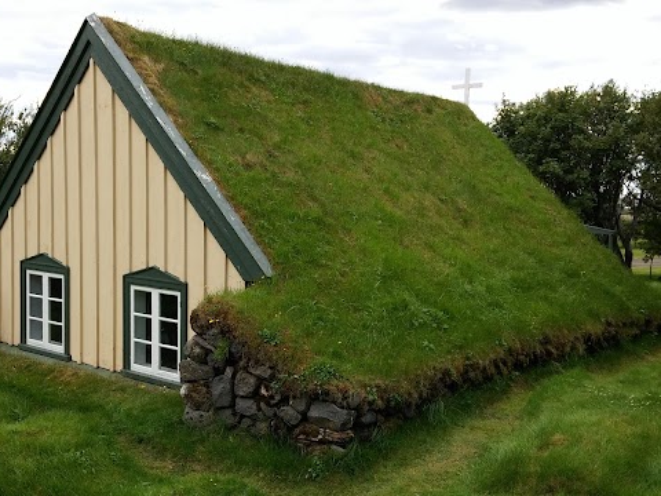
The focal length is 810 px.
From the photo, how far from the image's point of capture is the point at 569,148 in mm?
36652

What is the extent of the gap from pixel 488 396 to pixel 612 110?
25578 millimetres

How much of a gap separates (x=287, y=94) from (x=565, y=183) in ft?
70.5

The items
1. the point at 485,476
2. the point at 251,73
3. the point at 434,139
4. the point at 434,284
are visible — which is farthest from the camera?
the point at 434,139

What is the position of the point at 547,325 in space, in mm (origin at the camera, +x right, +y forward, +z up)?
(4192, 15938, -1506)

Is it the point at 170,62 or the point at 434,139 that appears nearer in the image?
the point at 170,62

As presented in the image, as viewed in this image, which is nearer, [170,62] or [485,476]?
[485,476]

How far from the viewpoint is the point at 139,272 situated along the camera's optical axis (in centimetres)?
1427

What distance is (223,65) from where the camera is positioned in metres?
17.5

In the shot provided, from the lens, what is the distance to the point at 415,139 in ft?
70.4

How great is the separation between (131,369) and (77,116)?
195 inches

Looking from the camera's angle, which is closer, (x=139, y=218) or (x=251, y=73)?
(x=139, y=218)

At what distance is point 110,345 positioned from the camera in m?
14.8

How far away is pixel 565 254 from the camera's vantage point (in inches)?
789

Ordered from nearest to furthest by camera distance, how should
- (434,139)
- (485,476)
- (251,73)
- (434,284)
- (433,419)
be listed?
(485,476) < (433,419) < (434,284) < (251,73) < (434,139)

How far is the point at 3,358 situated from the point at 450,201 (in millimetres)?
10557

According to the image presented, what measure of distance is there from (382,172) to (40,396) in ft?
28.5

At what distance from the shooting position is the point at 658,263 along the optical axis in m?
57.8

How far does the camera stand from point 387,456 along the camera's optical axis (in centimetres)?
1141

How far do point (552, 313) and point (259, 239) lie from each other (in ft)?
21.6

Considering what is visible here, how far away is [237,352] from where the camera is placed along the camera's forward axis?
11697 mm

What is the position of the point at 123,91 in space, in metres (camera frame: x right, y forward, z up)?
(-3.72, 14.38, 2.81)

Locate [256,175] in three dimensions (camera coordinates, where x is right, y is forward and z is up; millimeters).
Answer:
(-1336, 14654, 1311)
